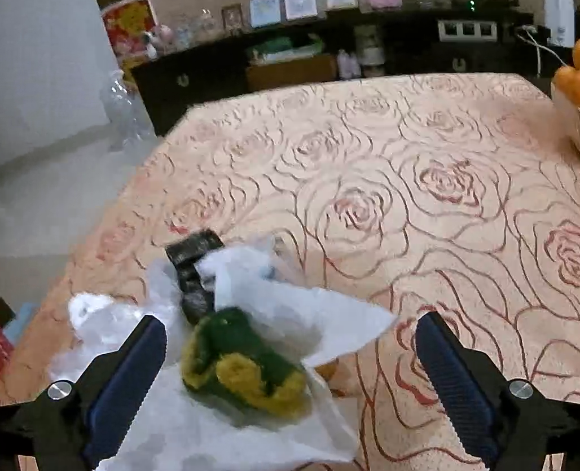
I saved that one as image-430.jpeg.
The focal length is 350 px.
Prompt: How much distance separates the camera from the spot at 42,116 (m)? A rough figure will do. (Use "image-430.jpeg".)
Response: 2.06

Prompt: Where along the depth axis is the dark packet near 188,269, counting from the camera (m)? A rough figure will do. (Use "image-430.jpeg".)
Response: 0.22

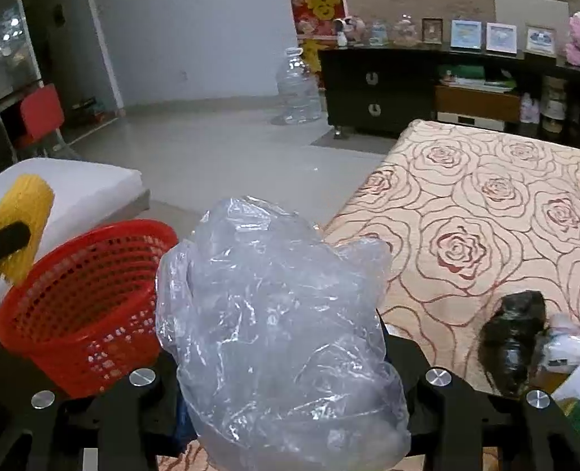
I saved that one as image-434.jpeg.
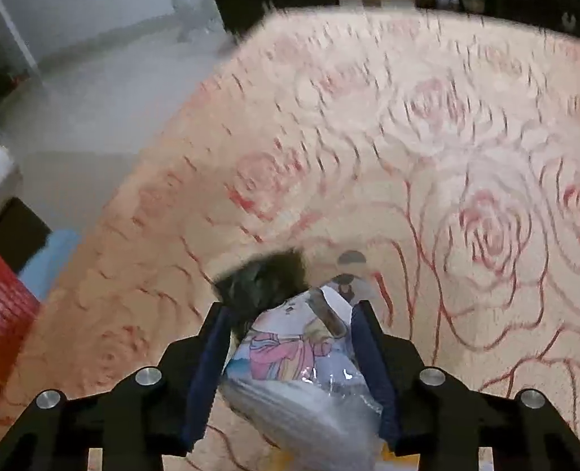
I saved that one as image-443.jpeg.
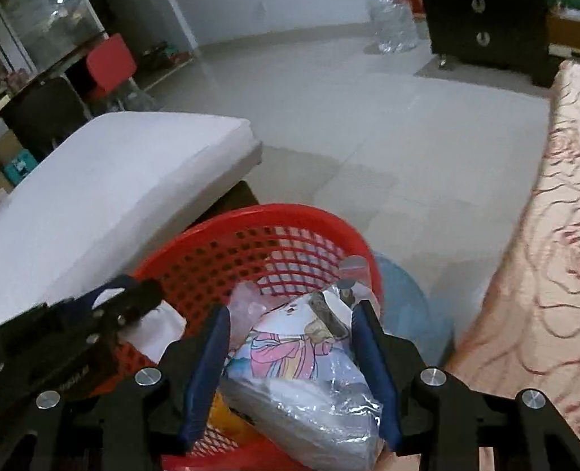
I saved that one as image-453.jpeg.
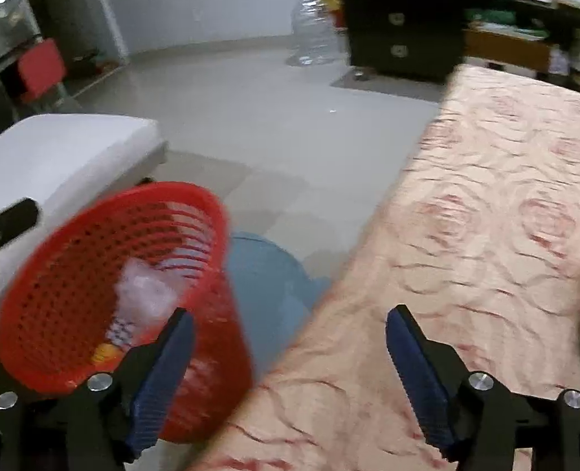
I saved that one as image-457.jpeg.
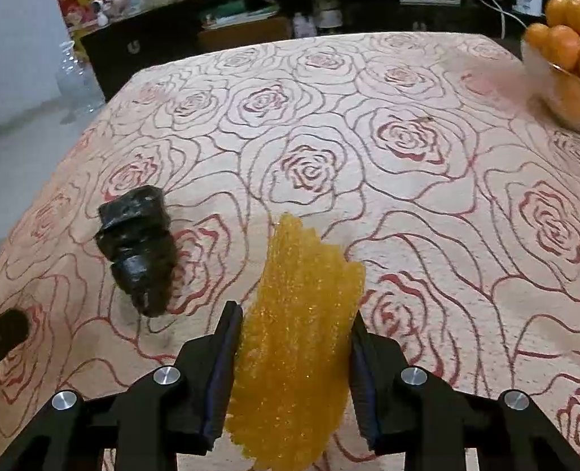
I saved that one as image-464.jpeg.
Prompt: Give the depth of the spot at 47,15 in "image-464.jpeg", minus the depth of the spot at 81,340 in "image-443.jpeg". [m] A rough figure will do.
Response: 1.13

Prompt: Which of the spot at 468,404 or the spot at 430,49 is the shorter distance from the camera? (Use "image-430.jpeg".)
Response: spot at 468,404

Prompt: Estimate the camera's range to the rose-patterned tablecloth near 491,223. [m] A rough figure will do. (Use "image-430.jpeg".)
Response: 0.26

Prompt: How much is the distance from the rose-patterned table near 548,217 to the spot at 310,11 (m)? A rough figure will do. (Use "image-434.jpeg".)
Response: 1.85

